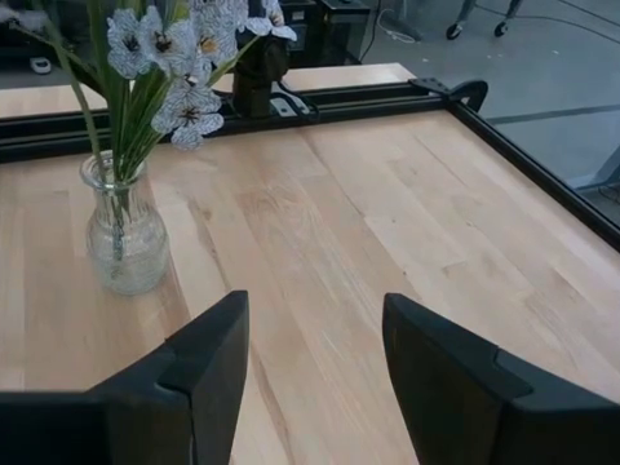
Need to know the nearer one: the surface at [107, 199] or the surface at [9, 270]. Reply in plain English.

Pretty sure it's the surface at [107, 199].

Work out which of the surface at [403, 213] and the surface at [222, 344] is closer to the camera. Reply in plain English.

Should be the surface at [222, 344].

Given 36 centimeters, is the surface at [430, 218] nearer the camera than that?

No

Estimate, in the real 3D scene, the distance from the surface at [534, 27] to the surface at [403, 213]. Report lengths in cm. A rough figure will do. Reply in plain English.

Close to 442 centimeters.

